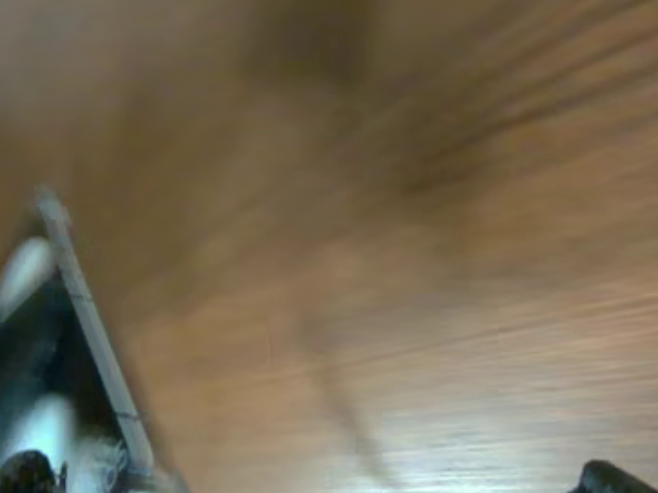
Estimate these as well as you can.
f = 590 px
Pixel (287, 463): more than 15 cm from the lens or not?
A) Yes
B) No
A)
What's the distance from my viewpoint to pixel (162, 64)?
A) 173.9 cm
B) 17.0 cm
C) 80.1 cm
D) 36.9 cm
D)
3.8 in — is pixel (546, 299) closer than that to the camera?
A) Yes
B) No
B)
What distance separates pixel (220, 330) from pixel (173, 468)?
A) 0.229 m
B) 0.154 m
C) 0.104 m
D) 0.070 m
B)
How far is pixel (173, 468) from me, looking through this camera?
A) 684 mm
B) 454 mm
B)
